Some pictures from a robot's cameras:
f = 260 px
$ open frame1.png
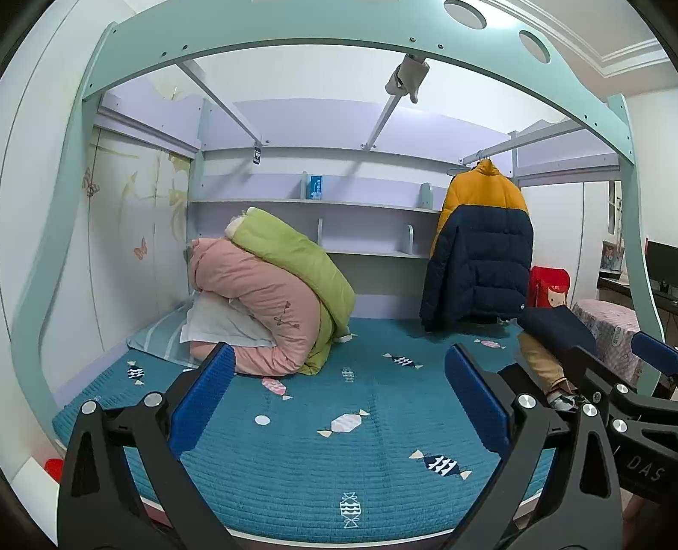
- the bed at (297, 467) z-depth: 49.0 cm
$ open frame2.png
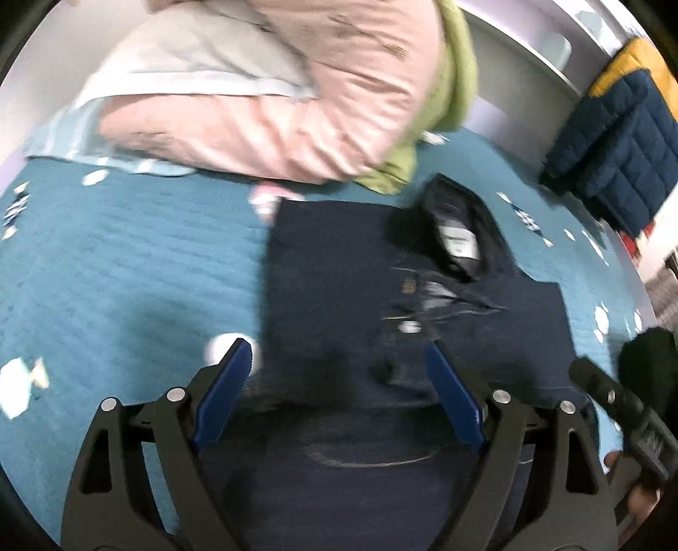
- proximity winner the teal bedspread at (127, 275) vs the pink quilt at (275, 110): the teal bedspread
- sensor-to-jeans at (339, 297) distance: 23.8 cm
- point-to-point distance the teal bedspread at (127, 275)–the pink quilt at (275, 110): 23.8 cm
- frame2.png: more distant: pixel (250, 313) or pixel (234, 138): pixel (234, 138)
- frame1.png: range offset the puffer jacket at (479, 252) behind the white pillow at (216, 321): 24.3 cm
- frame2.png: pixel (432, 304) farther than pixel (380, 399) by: 7.2 cm
